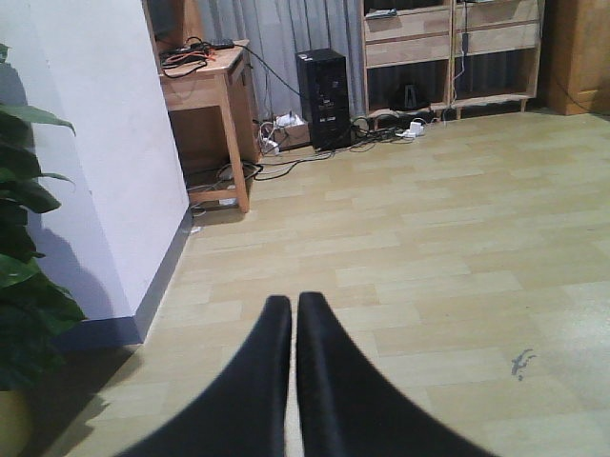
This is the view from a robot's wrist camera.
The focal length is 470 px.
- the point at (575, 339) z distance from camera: 135.2 cm
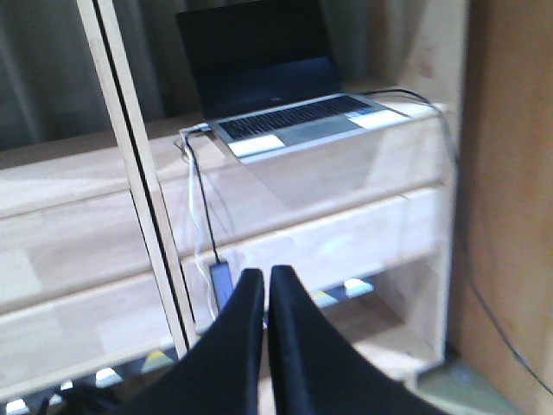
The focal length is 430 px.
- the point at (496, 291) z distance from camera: 103.7 cm
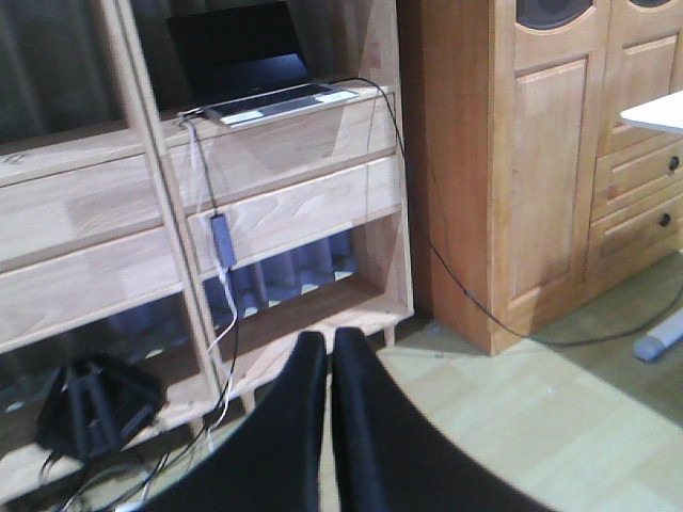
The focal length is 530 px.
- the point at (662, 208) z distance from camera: 175.3 cm
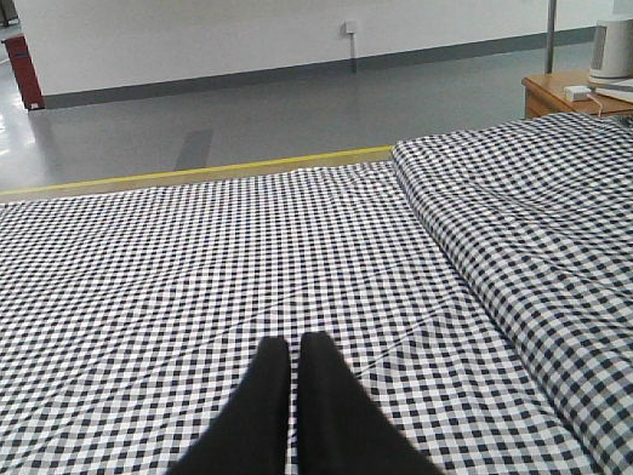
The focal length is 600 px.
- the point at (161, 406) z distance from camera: 77.9 cm
